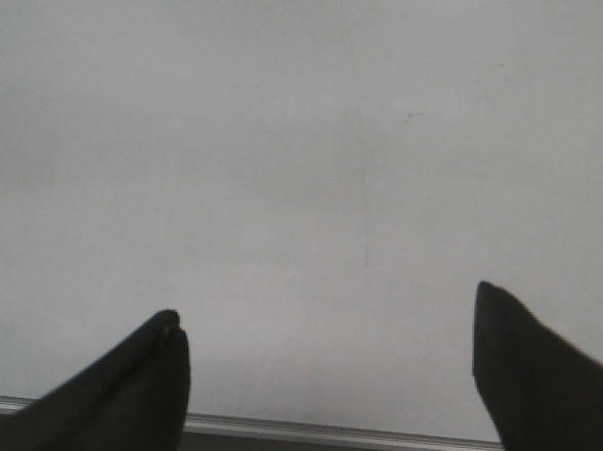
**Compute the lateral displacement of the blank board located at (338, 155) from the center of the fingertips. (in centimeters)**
right 0.4 cm

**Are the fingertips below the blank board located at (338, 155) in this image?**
yes

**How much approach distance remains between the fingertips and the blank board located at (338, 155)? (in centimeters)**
20.0 cm

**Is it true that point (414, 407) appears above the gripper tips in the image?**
no

